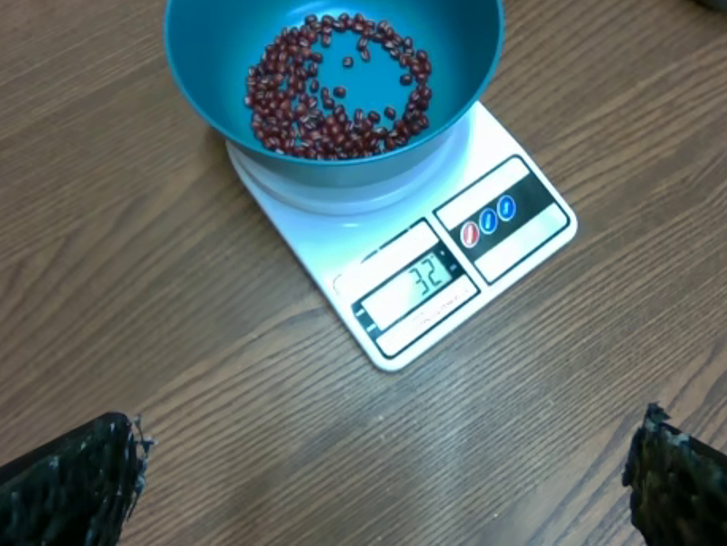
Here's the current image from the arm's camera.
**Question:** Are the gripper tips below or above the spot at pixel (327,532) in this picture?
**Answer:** Above.

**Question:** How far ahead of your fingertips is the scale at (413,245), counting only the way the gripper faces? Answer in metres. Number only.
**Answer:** 0.204

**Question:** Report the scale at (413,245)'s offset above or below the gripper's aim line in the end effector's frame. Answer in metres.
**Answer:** down 0.052

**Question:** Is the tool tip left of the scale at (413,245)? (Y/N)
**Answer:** Y.

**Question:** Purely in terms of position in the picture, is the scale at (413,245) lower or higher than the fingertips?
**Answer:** Higher.

